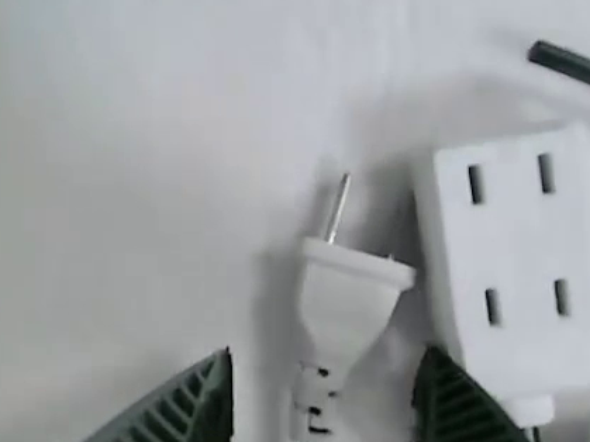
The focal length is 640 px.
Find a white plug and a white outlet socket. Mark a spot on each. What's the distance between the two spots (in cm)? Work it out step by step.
White plug: at (351, 289), depth ≈ 12.9 cm
White outlet socket: at (501, 203), depth ≈ 11.9 cm
Difference in the image plane ≈ 3.1 cm
Depth difference = 12.9 - 11.9 = 1.0 cm
Distance = sqrt(difference in the image plane^2 + depth difference^2) = sqrt(3.1^2 + 1.0^2) = 3.3 cm
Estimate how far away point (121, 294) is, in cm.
14.1
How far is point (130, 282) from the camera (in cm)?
14.1
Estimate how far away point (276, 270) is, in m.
0.139
